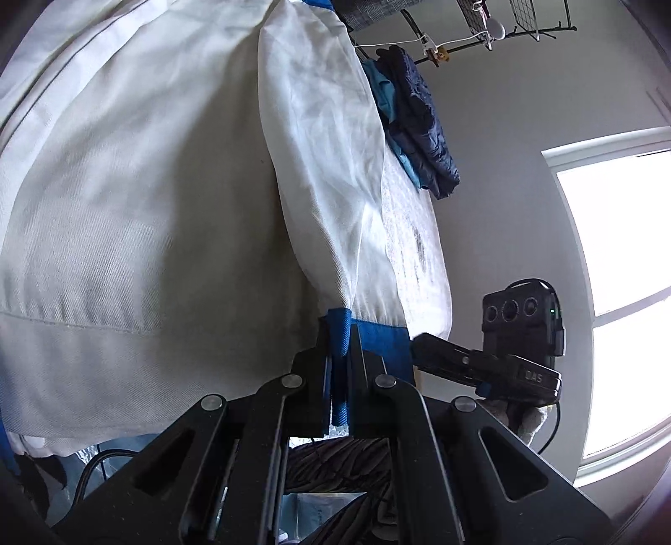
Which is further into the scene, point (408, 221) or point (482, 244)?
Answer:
Point (482, 244).
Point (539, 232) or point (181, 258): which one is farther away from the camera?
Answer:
Point (539, 232).
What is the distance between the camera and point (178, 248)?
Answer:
About 0.097 m.
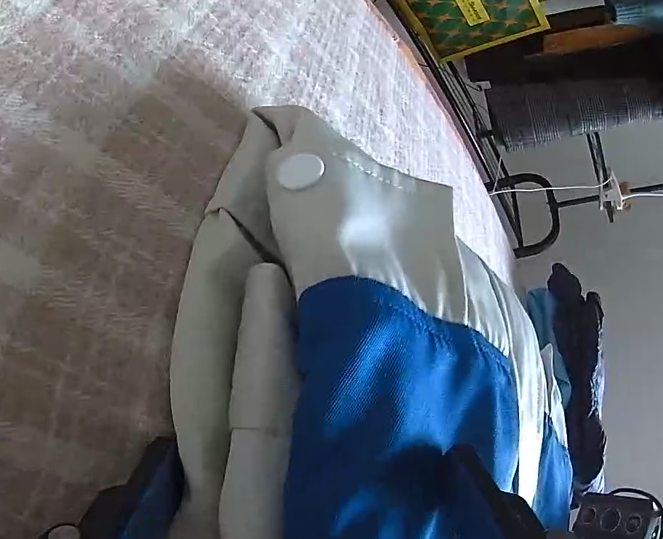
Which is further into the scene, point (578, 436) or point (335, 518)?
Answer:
Point (578, 436).
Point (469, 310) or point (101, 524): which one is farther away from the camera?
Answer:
Point (469, 310).
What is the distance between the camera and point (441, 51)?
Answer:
About 0.854 m.
